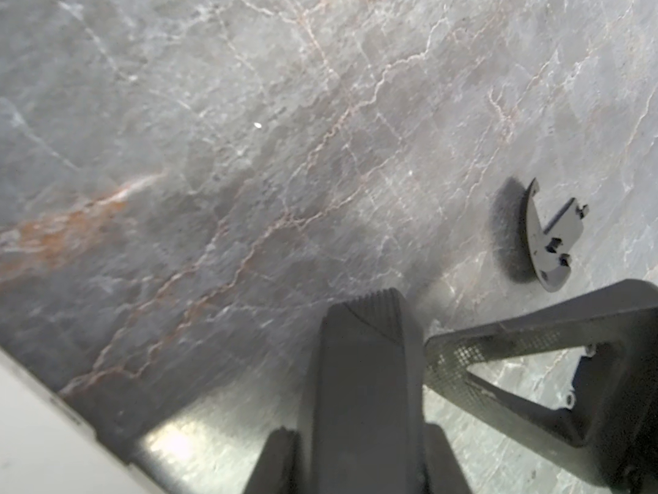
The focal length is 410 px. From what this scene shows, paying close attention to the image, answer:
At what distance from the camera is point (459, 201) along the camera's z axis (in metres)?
0.16

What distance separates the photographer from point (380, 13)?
126 millimetres

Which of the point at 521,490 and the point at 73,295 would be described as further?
the point at 521,490

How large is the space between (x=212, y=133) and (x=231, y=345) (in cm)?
5.4

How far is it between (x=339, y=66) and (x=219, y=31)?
36mm

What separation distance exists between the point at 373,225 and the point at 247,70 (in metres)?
0.06

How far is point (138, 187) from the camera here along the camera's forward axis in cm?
9.9

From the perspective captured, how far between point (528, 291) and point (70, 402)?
177 millimetres

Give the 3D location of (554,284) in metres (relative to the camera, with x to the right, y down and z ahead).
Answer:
(0.106, 0.016, 0.192)

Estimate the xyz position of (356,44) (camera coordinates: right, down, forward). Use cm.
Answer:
(0.9, -5.9, 12.4)

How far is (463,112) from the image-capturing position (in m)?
0.15

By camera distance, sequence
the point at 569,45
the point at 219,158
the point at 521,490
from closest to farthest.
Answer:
the point at 219,158, the point at 569,45, the point at 521,490

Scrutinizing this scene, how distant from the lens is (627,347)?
113 millimetres

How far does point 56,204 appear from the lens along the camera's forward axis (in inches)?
3.61

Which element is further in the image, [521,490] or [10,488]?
[521,490]

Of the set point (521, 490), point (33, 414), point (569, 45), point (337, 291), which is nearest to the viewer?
point (33, 414)

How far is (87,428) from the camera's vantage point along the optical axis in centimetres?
9.6

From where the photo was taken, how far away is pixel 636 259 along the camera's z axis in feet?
0.80

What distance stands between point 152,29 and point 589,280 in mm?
227

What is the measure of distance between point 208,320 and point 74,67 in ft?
0.21

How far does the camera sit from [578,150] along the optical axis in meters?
0.20

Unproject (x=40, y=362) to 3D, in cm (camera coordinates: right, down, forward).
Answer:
(-6.4, 2.3, 9.5)

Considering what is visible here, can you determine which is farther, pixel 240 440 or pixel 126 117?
pixel 240 440
